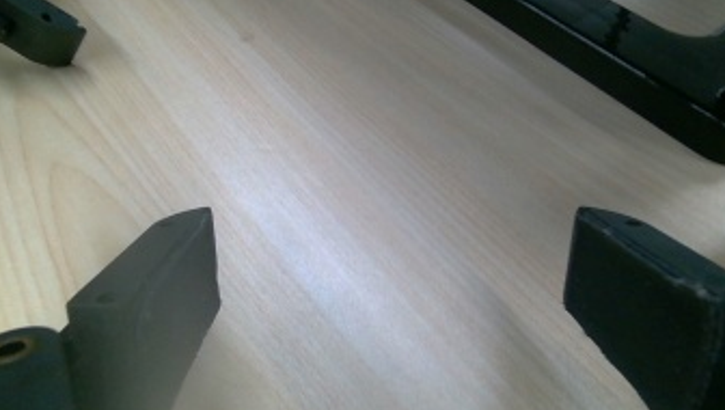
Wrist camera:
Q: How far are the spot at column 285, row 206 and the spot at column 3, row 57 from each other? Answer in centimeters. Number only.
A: 13.1
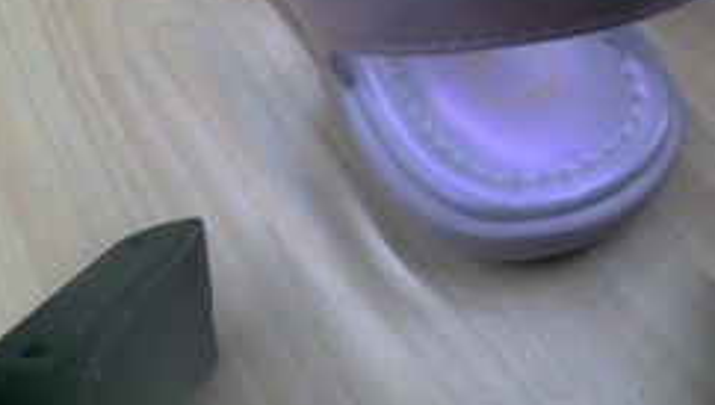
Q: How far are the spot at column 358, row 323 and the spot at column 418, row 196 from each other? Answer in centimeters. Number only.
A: 2.3
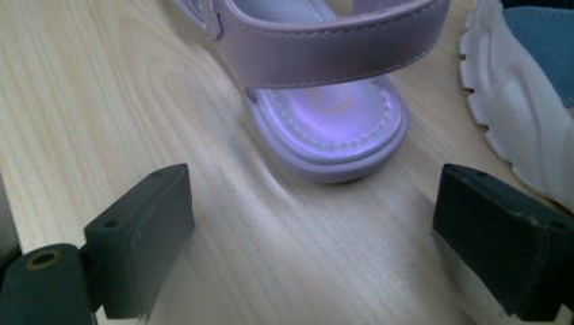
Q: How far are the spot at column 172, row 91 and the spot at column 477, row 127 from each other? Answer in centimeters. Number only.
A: 12.9
